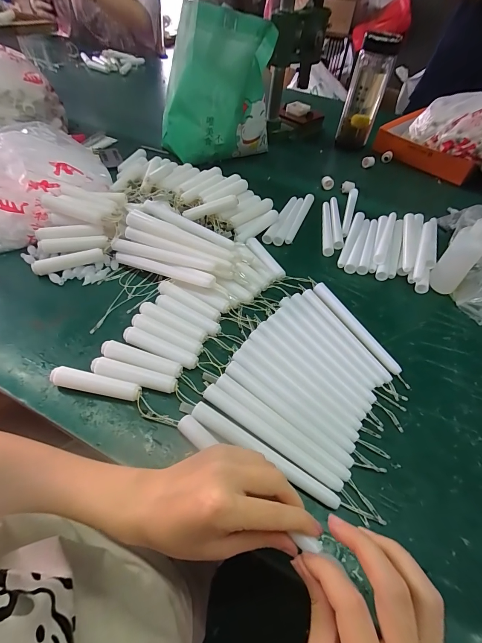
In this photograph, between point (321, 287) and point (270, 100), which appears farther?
point (270, 100)

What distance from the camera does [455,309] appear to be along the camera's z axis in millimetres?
433

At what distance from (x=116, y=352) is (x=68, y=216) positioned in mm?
247

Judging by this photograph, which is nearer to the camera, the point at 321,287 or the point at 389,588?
the point at 389,588

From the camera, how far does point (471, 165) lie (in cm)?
62.8

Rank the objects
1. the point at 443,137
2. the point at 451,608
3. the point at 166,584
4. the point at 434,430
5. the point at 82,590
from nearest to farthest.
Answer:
the point at 451,608 < the point at 434,430 < the point at 82,590 < the point at 166,584 < the point at 443,137

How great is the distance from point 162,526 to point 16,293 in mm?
365

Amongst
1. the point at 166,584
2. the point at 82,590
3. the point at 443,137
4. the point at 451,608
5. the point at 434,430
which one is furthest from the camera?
the point at 443,137

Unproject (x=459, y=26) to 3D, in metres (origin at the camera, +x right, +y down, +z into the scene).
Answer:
(0.628, -0.849, 0.894)

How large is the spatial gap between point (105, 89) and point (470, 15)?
1.120 metres

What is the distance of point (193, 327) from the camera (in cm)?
37.0

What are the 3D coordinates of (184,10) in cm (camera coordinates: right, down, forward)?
(-10.2, -56.1, 56.0)

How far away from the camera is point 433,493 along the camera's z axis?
0.281 meters

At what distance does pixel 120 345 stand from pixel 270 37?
56.9cm

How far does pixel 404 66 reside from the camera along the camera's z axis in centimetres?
165.3

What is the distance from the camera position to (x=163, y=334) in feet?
1.185

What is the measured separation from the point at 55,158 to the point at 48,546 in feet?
1.786

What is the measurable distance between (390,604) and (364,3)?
2.400 meters

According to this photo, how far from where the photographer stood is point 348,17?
1455 millimetres

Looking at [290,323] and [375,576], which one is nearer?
[375,576]

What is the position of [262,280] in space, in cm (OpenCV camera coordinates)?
(3.0, -5.6, 42.9)

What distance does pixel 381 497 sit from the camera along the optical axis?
0.904ft

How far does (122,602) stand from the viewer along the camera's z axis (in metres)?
0.381
